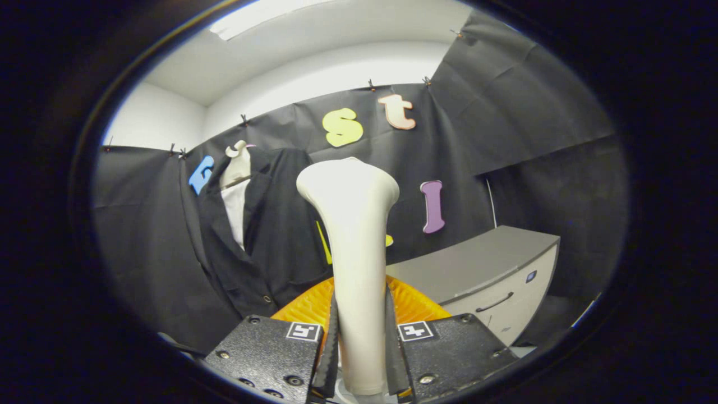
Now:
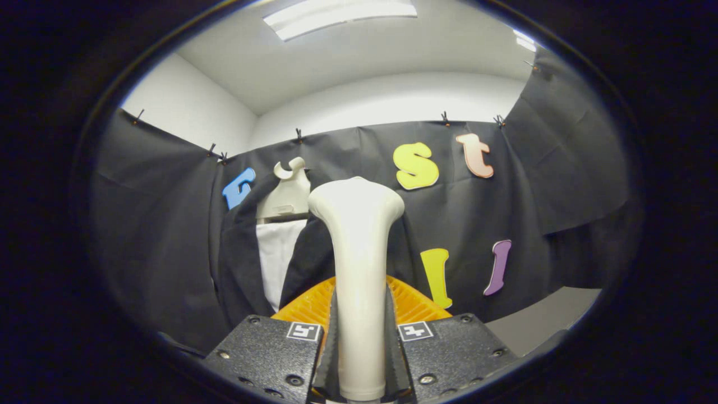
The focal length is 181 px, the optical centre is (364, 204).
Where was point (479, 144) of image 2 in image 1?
[402, 102]
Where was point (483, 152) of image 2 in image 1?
[406, 109]
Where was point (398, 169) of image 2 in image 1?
[327, 132]
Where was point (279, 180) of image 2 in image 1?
[231, 159]
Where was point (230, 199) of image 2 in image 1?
[197, 186]
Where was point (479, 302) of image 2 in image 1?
[422, 239]
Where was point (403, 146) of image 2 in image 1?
[330, 113]
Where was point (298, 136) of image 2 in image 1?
[244, 120]
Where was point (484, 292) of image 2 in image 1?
[424, 229]
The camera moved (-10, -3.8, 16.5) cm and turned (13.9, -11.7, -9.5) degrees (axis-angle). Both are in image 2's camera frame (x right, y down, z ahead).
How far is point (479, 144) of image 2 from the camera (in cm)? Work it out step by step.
Same point in image 1: (402, 102)
Lens distortion: too large to triangulate
Depth by eye ≈ 72.5 cm
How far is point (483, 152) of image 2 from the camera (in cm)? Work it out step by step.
Same point in image 1: (406, 109)
Lens distortion: too large to triangulate
Depth by eye ≈ 71.4 cm
